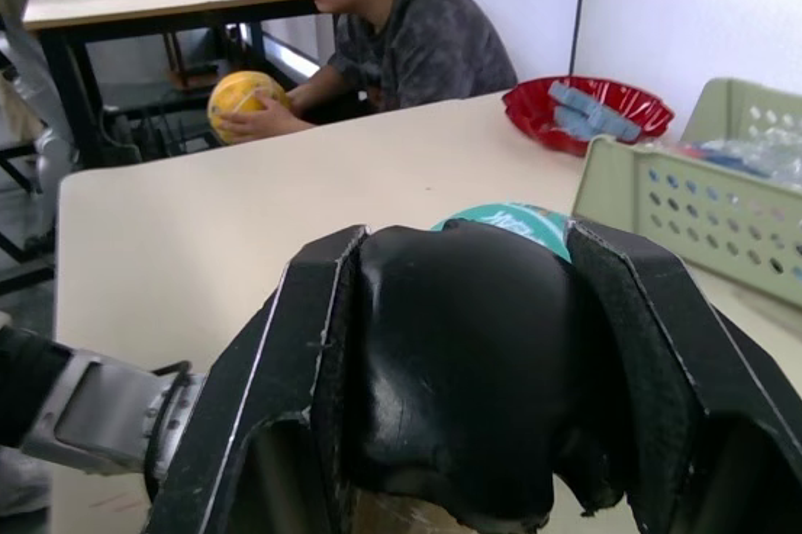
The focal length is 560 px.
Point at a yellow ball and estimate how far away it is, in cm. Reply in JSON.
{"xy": [231, 95], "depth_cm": 126.1}
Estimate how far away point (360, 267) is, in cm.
8.3
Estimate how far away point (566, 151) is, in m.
0.788
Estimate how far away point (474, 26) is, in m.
1.199
